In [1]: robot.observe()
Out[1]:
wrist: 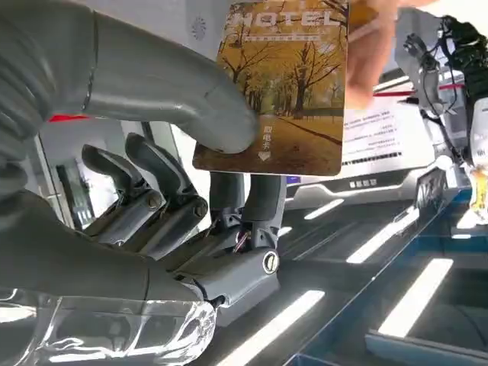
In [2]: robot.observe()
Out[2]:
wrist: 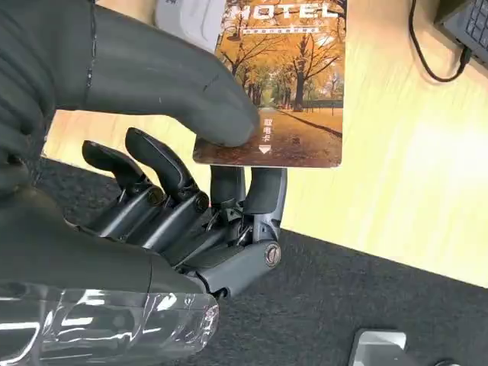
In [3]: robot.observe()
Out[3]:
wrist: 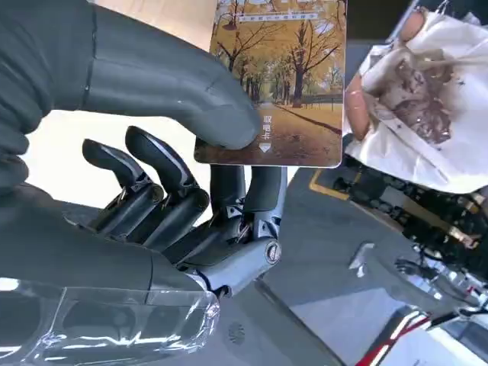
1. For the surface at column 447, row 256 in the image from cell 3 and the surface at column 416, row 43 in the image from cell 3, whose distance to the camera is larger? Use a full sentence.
Given the surface at column 447, row 256 in the image from cell 3 and the surface at column 416, row 43 in the image from cell 3, the farther one from the lens is the surface at column 447, row 256 in the image from cell 3.
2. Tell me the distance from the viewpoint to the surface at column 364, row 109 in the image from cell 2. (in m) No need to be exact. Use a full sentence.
The camera is separated from the surface at column 364, row 109 in the image from cell 2 by 0.4 m.
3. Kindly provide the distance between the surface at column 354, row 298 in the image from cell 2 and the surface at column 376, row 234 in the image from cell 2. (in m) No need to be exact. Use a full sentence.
The 3D distance between the surface at column 354, row 298 in the image from cell 2 and the surface at column 376, row 234 in the image from cell 2 comes to 1.1 m.
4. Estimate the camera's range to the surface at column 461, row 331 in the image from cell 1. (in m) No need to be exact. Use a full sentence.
The image puts the surface at column 461, row 331 in the image from cell 1 at a depth of 2.4 m.
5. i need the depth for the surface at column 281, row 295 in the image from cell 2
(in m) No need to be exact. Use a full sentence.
The surface at column 281, row 295 in the image from cell 2 appears at a camera distance of 1.3 m.
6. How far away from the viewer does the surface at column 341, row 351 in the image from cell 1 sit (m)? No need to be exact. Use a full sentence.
The distance from the camera to the surface at column 341, row 351 in the image from cell 1 is 2.4 m.
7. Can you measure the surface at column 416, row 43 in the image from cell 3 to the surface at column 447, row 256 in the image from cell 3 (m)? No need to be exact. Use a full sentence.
The vector from the surface at column 416, row 43 in the image from cell 3 to the surface at column 447, row 256 in the image from cell 3 has a length of 1.2 m.
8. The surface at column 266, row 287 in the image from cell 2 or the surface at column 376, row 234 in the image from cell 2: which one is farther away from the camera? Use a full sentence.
When the surface at column 266, row 287 in the image from cell 2 and the surface at column 376, row 234 in the image from cell 2 are compared by camera distance, the farther is the surface at column 266, row 287 in the image from cell 2.
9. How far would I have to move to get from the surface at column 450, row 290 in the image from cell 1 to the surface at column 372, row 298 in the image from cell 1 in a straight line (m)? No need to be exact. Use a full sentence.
The direct distance between the surface at column 450, row 290 in the image from cell 1 and the surface at column 372, row 298 in the image from cell 1 works out to 0.7 m.
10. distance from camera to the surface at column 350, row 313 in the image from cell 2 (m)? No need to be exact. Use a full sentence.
In camera coordinates, the surface at column 350, row 313 in the image from cell 2 has a depth of 1.4 m.
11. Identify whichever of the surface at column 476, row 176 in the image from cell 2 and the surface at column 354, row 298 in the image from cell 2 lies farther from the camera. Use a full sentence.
Of the surface at column 476, row 176 in the image from cell 2 and the surface at column 354, row 298 in the image from cell 2, the more distant from the viewpoint is the surface at column 354, row 298 in the image from cell 2.
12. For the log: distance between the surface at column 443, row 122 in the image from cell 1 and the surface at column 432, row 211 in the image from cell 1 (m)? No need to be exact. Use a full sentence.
The 3D distance between the surface at column 443, row 122 in the image from cell 1 and the surface at column 432, row 211 in the image from cell 1 comes to 3.0 m.
